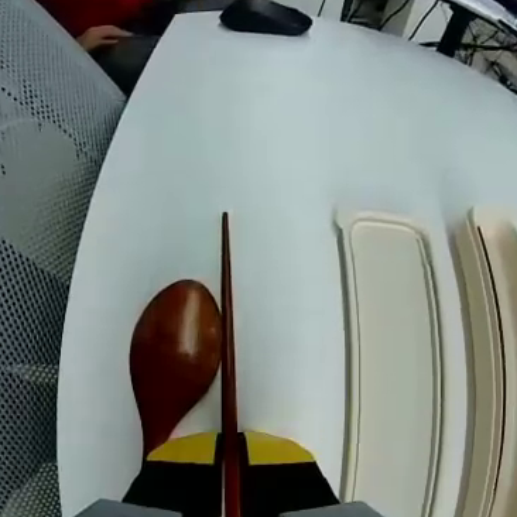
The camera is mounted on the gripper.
**How wide does the reddish-brown wooden spoon measure? Tell me briefly.**
About 0.038 m, judging by the image.

**What size is the reddish-brown wooden spoon along its longest edge? Answer in a sentence.**
It comes to about 0.064 m.

**Find the distance between the reddish-brown wooden spoon and the camera. Tell me briefly.**
About 0.124 m.

